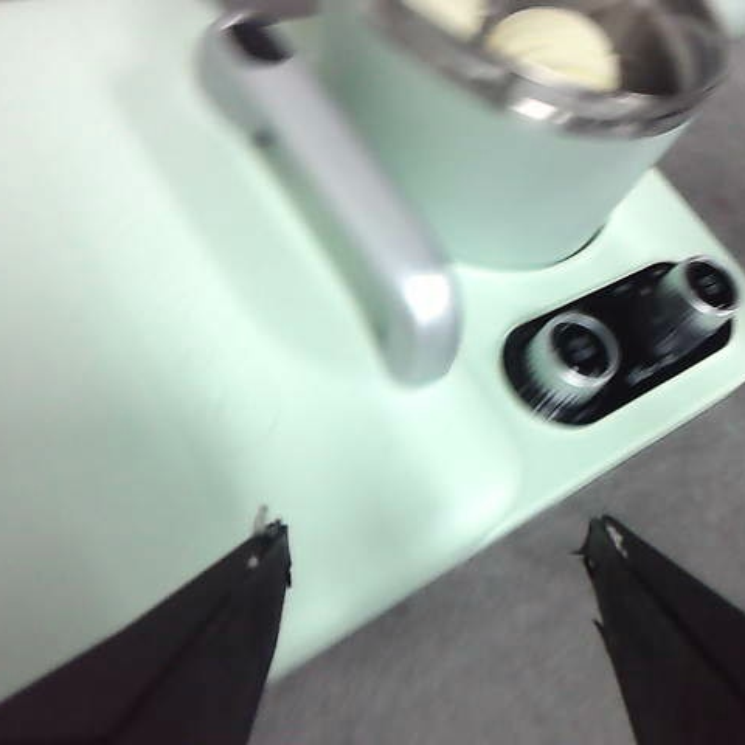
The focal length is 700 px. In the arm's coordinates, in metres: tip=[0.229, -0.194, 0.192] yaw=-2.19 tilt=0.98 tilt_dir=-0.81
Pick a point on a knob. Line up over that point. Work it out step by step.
Knob: pixel (573, 356)
Spot straight below the gripper: (318, 706)
Gap right in the picture ≈ 0.077 m
Gap up in the picture ≈ 0.115 m
Picture right, in the arm's axes = (cos(yaw), sin(yaw)) = (cos(-2.19), sin(-2.19)) = (-0.580, -0.814)
Picture up, in the arm's axes = (-sin(yaw), cos(yaw)) = (0.814, -0.580)
Move = gap right × picture right + gap up × picture up = 0.077 × (-0.580, -0.814) + 0.115 × (0.814, -0.580) = (0.049, -0.129) m
New position = tip + move = (0.229, -0.194) + (0.049, -0.129) = (0.278, -0.323) m
Distance to move = √(0.049² + (-0.129)²) = 0.138 m
Already lined up (within 0.02 m)? 0.138 ≥ 0.02, so no
